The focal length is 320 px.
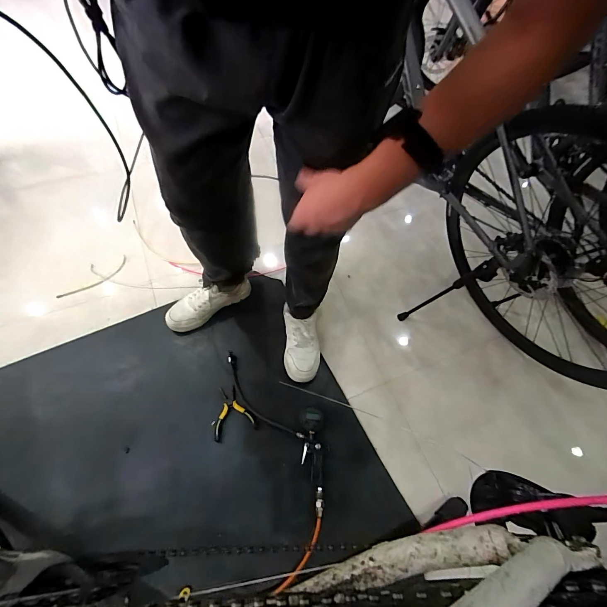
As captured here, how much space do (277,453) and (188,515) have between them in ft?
0.829

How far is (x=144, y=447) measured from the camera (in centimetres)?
86.3

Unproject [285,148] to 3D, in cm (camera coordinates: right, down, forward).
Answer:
(-2.9, -24.3, 50.9)

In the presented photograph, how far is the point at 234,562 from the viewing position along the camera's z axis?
750 millimetres

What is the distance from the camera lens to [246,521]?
806mm

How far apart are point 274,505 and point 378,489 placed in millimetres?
275

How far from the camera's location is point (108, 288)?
1124mm

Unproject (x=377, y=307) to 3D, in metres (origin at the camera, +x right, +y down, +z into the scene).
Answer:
(0.257, 0.015, 1.130)

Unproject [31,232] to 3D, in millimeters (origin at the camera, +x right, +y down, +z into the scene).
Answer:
(-1128, -293, 1346)

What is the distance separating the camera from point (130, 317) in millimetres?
1077

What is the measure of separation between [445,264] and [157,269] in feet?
3.381

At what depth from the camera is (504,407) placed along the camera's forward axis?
0.976 metres

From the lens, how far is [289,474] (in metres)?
0.864

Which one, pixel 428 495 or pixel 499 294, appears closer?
pixel 428 495

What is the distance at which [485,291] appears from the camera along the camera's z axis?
3.619 feet

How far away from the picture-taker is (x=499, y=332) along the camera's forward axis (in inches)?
43.58

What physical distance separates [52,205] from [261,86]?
1451mm

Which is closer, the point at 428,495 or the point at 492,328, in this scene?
the point at 428,495

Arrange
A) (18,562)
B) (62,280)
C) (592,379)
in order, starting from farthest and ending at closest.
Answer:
(62,280), (592,379), (18,562)

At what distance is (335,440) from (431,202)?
0.983 metres

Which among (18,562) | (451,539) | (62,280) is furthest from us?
(62,280)

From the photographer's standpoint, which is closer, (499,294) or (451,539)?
(451,539)

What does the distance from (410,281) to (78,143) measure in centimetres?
159.1
